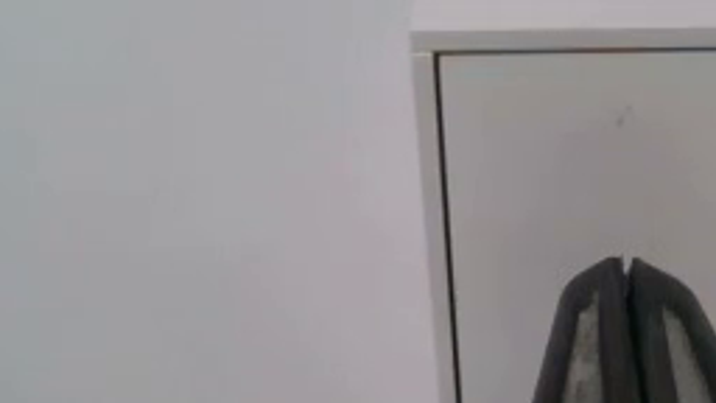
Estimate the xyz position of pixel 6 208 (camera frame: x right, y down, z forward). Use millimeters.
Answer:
(-261, 10, 780)

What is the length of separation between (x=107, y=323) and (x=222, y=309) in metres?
0.099

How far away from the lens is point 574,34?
375 mm

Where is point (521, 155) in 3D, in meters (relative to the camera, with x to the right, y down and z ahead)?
(0.072, -0.021, 0.406)

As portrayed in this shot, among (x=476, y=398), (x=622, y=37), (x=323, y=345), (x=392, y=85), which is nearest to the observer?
(x=622, y=37)

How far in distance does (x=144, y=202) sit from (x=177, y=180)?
0.036 meters

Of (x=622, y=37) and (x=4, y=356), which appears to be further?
(x=4, y=356)

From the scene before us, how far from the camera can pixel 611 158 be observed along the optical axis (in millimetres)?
404

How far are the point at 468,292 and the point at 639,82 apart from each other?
13.2 cm

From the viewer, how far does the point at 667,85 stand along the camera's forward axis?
38.4cm

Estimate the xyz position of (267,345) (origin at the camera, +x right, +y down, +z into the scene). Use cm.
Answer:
(-7.7, 12.8, 83.6)

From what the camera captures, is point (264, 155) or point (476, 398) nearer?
point (476, 398)

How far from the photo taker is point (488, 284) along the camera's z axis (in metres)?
0.445

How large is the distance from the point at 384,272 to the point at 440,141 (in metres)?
0.385

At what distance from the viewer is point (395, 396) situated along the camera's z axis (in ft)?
2.816

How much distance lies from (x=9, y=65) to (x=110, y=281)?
0.188 metres

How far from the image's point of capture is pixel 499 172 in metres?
0.411

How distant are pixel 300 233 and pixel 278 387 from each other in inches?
6.97

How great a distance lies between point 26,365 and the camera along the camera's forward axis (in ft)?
2.861

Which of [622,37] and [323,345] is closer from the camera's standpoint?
[622,37]

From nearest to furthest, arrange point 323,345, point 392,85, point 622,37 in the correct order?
point 622,37, point 392,85, point 323,345

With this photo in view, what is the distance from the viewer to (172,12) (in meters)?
0.679

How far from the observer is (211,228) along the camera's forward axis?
2.527 ft
